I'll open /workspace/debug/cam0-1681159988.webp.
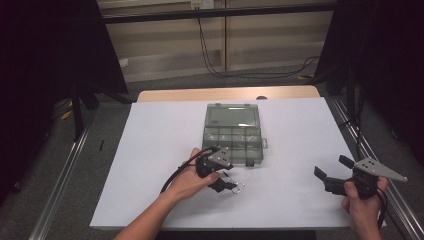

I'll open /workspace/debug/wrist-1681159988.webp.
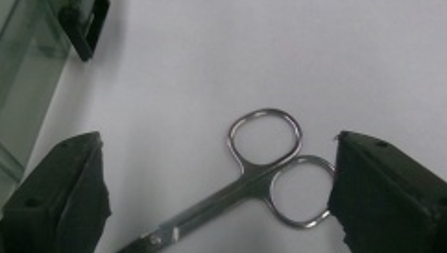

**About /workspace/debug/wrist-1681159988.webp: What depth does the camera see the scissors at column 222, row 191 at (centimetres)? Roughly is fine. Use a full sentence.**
The scissors at column 222, row 191 lie at roughly 13 cm from the camera.

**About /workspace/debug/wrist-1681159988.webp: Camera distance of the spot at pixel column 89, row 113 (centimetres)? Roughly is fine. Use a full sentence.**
The camera sees the spot at pixel column 89, row 113 at a depth of 14 cm.

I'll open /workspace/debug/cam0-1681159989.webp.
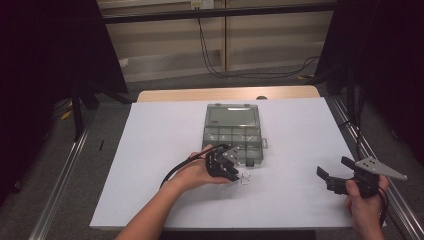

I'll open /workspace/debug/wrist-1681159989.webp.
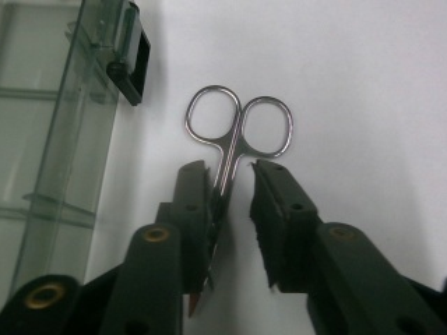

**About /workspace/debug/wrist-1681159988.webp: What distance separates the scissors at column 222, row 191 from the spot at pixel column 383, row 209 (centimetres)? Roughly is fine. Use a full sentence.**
The straight-line distance between the scissors at column 222, row 191 and the spot at pixel column 383, row 209 is 6 cm.

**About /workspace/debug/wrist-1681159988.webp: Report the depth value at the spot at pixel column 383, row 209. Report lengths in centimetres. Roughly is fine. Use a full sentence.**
The spot at pixel column 383, row 209 lies at roughly 8 cm from the camera.

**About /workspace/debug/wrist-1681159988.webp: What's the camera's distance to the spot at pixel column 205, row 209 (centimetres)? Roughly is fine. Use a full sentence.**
The picture puts the spot at pixel column 205, row 209 at a depth of 13 cm.

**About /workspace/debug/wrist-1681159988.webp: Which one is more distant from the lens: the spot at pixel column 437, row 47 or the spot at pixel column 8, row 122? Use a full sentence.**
When the spot at pixel column 437, row 47 and the spot at pixel column 8, row 122 are compared by camera distance, the farther is the spot at pixel column 437, row 47.

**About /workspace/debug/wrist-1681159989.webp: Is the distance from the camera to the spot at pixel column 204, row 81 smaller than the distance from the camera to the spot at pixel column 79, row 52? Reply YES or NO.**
NO.

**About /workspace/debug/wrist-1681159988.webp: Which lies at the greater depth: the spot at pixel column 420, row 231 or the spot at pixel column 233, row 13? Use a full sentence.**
Given the spot at pixel column 420, row 231 and the spot at pixel column 233, row 13, the farther one from the lens is the spot at pixel column 233, row 13.

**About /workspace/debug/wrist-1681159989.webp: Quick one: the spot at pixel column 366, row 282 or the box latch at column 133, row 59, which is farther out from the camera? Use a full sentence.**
Between the box latch at column 133, row 59 and the spot at pixel column 366, row 282, the more distant from the lens is the box latch at column 133, row 59.

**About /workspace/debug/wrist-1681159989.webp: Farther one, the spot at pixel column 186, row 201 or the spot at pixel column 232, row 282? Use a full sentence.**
Of the spot at pixel column 186, row 201 and the spot at pixel column 232, row 282, the more remote from the camera is the spot at pixel column 232, row 282.

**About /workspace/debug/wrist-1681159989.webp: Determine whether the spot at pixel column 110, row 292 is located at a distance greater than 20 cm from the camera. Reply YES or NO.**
NO.

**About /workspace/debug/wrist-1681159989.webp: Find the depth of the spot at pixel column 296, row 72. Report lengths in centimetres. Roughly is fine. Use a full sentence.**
The spot at pixel column 296, row 72 has a depth from the camera of 13 cm.

